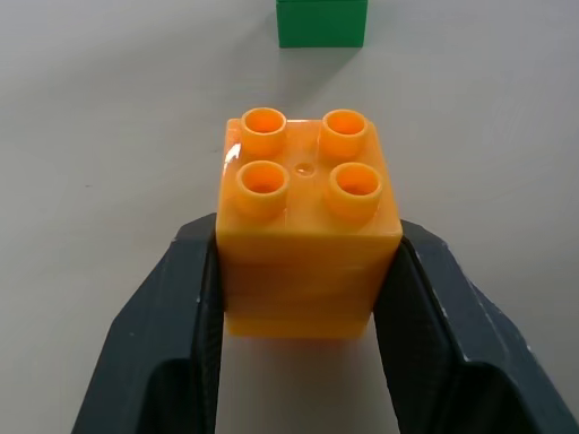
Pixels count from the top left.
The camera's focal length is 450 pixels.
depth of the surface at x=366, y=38 17.7 cm or so.
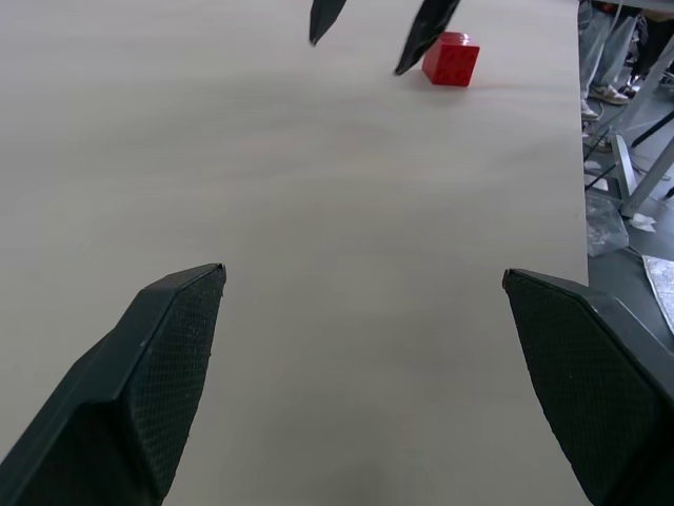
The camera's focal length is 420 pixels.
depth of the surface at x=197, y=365 8.2 cm or so.
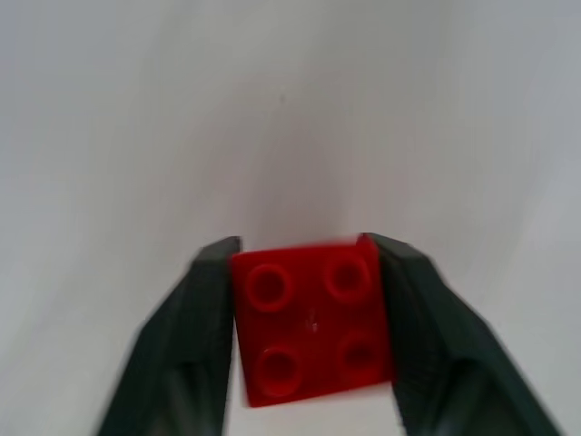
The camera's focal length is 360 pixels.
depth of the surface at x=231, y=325 7.7 cm or so.
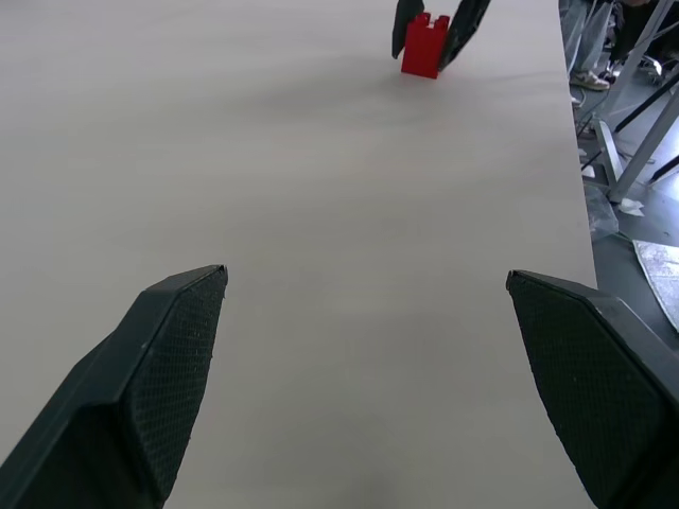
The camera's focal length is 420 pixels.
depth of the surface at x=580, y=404 7.2 cm or so.
